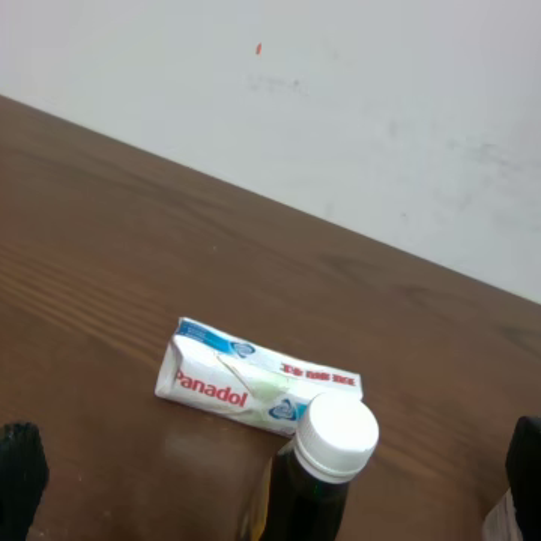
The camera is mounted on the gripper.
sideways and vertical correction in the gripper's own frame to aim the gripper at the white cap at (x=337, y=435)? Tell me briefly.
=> Move 28 millimeters to the right and 63 millimeters down.
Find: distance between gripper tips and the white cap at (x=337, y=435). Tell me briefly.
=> I'd put it at 96 millimeters.
